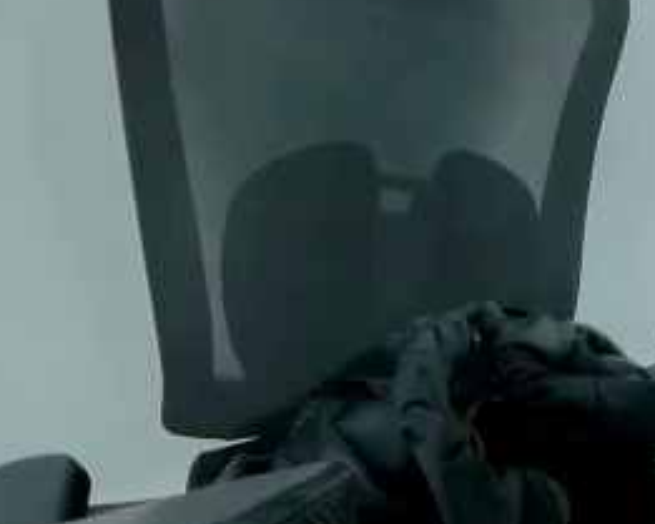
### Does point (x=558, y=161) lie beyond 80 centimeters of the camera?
no

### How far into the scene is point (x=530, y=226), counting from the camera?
~36.8 centimeters

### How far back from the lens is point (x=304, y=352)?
~36.3 centimeters

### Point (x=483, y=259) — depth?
~36.9 centimeters

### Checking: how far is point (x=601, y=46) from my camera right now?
~31.9 centimeters

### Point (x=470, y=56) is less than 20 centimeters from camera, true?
no

